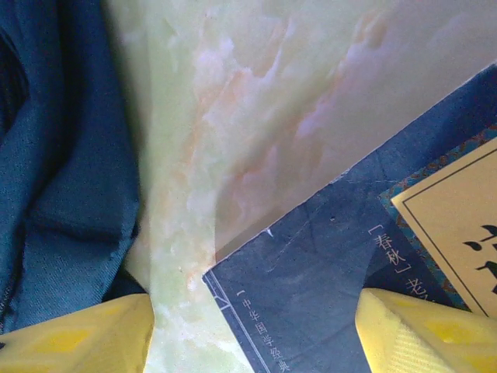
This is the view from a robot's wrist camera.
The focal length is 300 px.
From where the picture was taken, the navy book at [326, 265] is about 10.1 centimetres away.
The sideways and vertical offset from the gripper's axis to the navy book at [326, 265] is 2.4 centimetres to the right and 0.6 centimetres up.
